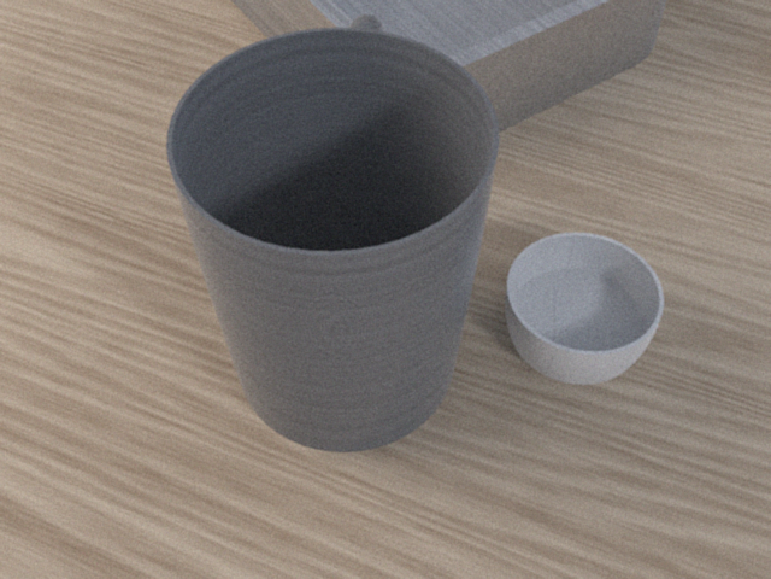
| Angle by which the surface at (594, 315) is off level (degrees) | 0 |
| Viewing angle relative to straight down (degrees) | 38 |
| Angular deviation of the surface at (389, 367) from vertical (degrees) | 3 |
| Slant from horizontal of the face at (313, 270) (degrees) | 88 |
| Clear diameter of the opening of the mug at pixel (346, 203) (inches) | 2.8 |
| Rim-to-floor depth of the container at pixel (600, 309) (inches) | 0.6 |
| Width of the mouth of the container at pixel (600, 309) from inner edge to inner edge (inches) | 1.7 |
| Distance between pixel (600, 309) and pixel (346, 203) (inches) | 3.3 |
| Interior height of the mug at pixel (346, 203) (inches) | 3.4 |
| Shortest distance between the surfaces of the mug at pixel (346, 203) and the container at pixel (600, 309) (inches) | 0.6 |
